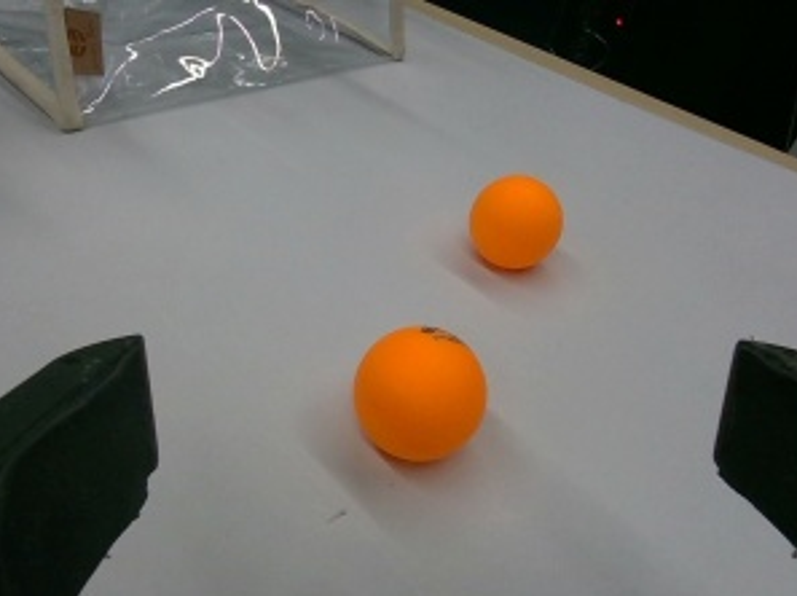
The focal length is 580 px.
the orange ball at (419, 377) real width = 1.5 inches
